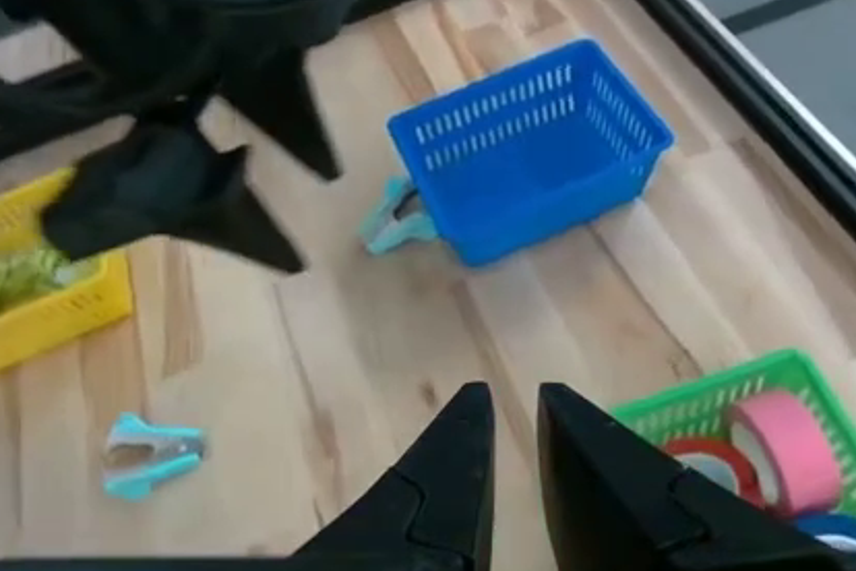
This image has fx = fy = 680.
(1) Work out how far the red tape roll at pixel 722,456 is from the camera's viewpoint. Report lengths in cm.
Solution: 32.6 centimetres.
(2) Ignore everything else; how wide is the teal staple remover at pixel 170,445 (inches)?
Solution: 1.7 inches.
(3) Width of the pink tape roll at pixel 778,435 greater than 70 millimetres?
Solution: No.
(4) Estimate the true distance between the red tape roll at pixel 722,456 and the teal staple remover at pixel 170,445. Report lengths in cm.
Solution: 31.8 centimetres.
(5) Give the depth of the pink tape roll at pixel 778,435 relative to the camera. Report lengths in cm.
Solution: 30.1 centimetres.
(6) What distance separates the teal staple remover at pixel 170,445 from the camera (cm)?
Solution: 41.1 centimetres.
